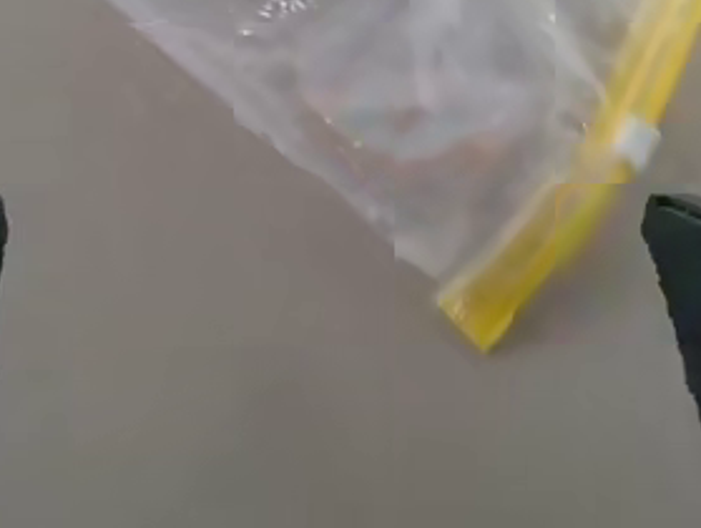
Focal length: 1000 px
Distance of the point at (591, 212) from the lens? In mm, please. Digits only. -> 184
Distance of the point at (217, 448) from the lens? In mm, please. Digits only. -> 114
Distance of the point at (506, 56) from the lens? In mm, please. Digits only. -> 197
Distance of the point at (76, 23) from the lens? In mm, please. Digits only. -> 165
